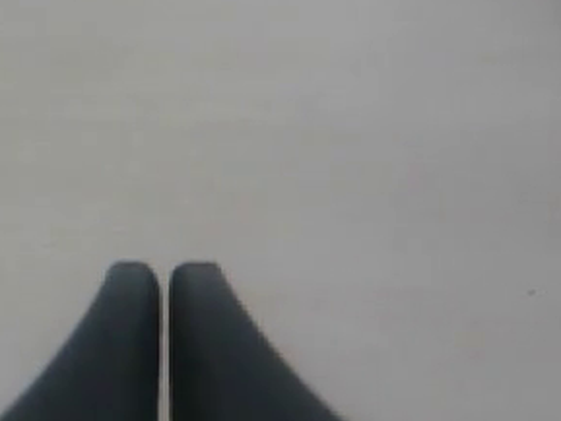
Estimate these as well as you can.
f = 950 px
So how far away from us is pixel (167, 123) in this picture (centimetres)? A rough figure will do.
46 centimetres.
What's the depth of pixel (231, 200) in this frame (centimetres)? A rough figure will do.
42 centimetres.
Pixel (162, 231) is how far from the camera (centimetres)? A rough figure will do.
40 centimetres.
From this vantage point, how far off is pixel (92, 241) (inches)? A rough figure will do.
16 inches.
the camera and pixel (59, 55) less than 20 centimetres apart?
No.
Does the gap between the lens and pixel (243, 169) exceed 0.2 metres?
Yes.
